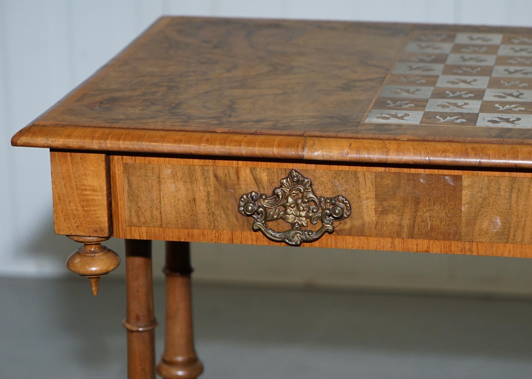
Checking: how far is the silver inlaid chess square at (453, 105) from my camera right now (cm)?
89.5 cm
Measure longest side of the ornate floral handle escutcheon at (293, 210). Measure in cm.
8.7 cm
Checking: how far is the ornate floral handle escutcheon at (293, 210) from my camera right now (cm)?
83.7 cm
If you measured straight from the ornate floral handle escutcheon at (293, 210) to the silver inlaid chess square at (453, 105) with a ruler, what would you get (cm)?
17.0 cm
